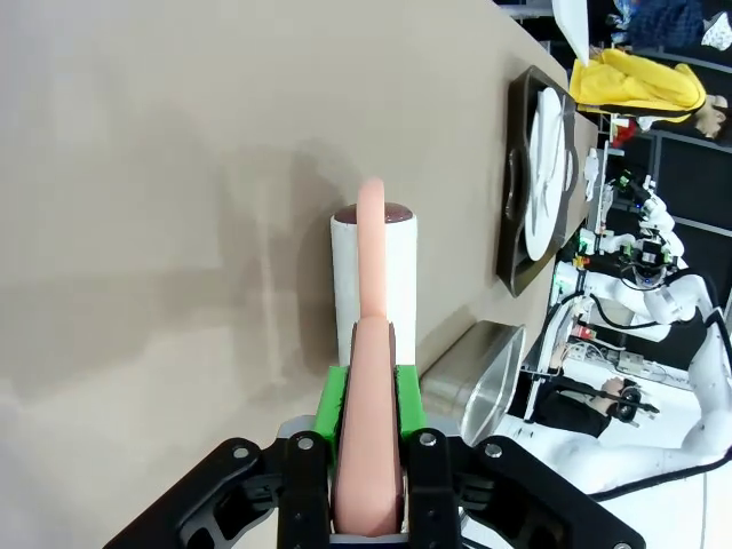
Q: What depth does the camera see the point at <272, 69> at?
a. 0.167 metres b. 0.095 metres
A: a. 0.167 metres
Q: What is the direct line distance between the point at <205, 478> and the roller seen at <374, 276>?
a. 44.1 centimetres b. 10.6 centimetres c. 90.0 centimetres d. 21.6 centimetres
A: b. 10.6 centimetres
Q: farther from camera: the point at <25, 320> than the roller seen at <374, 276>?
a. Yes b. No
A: b. No
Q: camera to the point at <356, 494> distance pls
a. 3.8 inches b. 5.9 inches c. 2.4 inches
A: a. 3.8 inches
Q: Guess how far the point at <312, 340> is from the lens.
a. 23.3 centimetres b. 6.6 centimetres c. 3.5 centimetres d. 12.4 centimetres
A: a. 23.3 centimetres
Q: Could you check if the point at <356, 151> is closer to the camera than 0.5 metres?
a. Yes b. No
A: a. Yes
